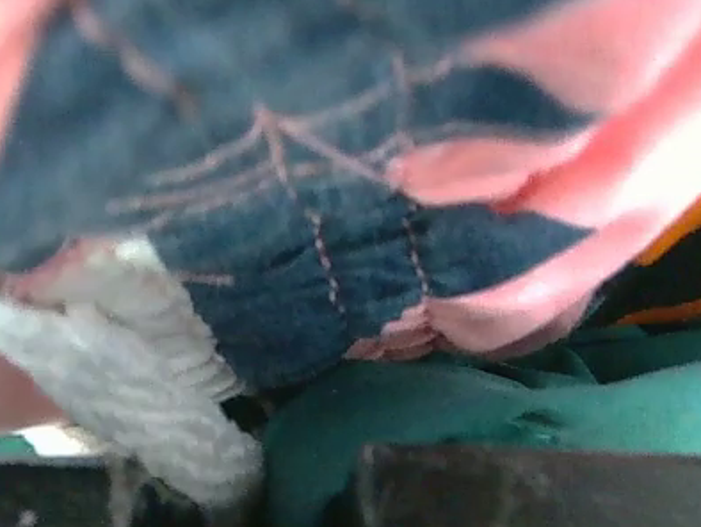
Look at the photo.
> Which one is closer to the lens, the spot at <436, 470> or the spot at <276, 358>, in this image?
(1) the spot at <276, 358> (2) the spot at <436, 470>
2
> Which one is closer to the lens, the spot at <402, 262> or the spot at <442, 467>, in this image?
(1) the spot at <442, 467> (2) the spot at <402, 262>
1
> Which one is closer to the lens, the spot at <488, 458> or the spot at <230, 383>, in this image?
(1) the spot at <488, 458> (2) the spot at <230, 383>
1
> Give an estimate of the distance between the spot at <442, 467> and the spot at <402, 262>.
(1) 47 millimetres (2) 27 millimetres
1
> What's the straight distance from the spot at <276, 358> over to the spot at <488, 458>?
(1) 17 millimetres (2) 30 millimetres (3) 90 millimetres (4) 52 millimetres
4
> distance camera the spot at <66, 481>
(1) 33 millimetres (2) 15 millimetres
1
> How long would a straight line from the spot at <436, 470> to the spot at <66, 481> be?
18 millimetres
